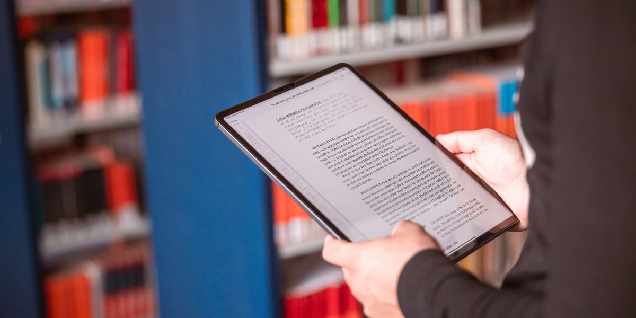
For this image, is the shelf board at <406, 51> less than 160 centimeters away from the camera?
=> No
